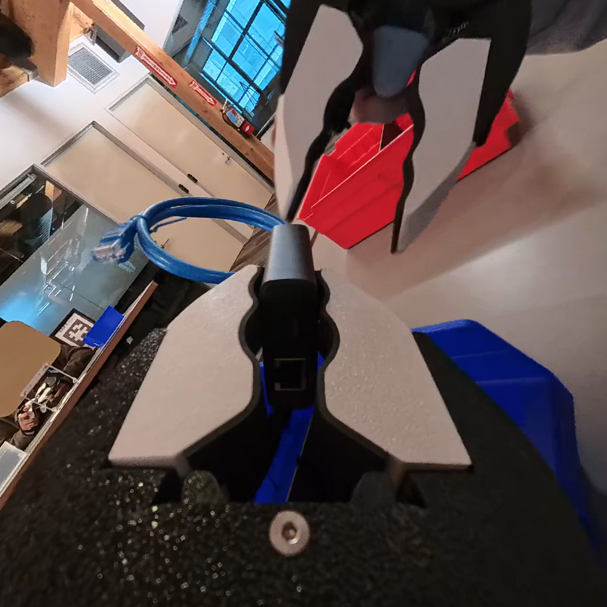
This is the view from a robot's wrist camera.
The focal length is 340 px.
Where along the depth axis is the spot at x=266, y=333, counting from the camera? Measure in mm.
Depth: 109 mm.

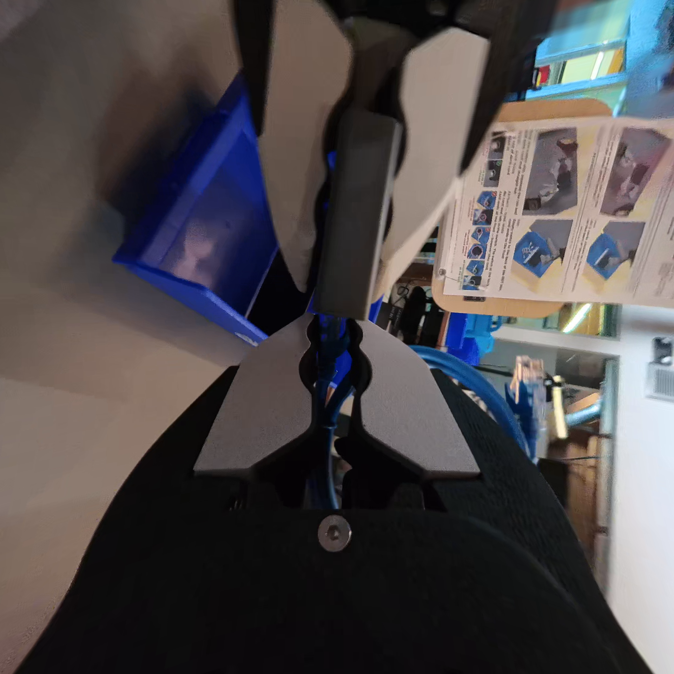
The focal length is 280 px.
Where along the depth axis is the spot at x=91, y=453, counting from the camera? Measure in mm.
Depth: 218 mm.

